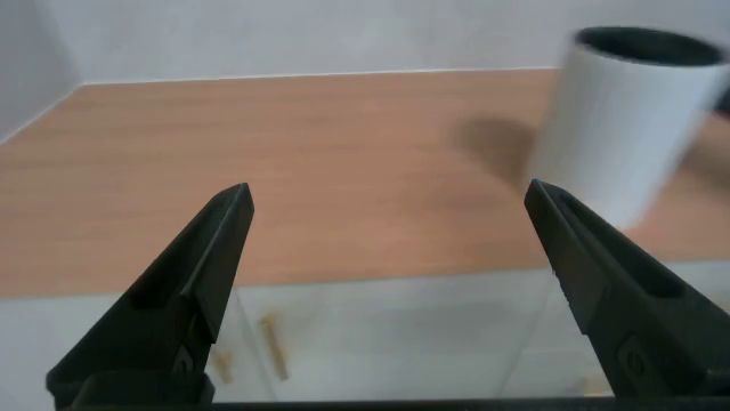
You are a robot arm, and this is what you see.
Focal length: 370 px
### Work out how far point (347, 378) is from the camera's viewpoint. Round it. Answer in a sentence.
In this image, the depth of point (347, 378) is roughly 0.62 m.

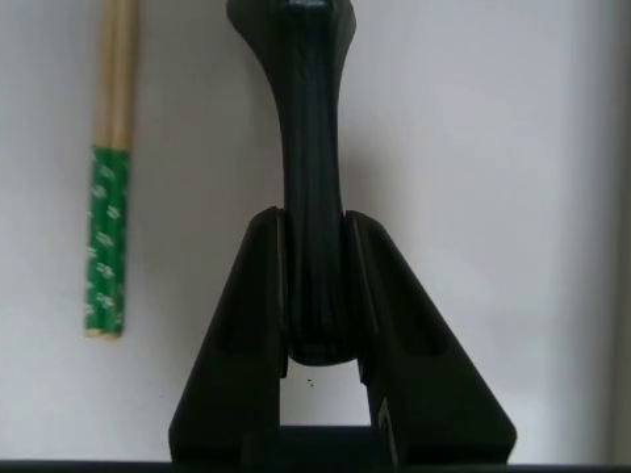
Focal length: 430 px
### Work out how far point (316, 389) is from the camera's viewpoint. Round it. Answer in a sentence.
In this image, the depth of point (316, 389) is roughly 0.17 m.

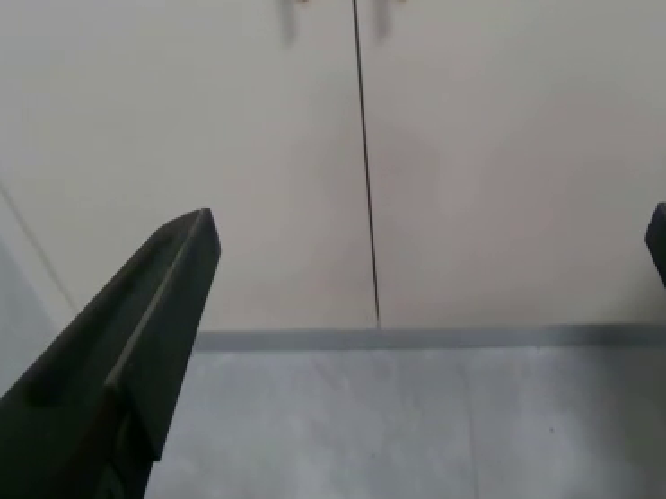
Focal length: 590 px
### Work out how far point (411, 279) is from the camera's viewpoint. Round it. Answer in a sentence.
In this image, the depth of point (411, 279) is roughly 0.75 m.

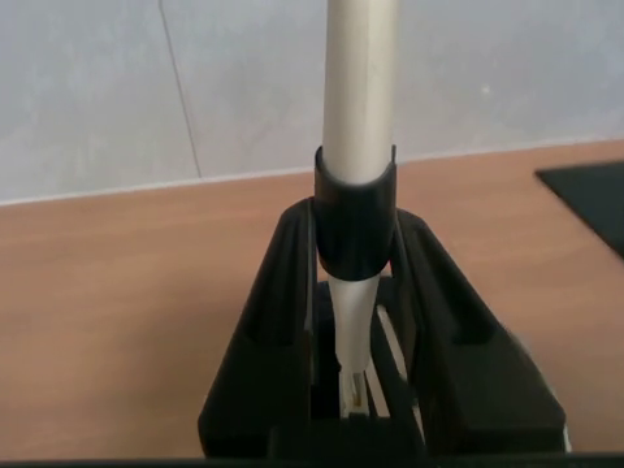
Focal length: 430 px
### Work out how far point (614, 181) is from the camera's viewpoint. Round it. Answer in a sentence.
In this image, the depth of point (614, 181) is roughly 0.64 m.

